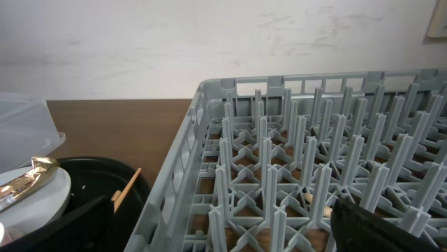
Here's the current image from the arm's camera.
I need to move sideways to line up with the dishwasher rack located at (293, 174), and the move is 106 millimeters right.
